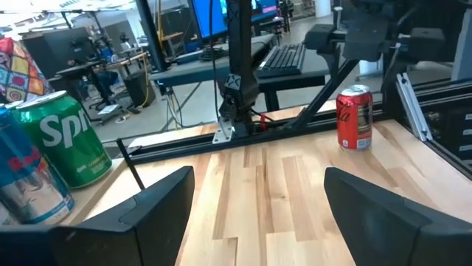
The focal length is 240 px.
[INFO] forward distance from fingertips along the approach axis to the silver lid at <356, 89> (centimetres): 36
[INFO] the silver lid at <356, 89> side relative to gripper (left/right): right
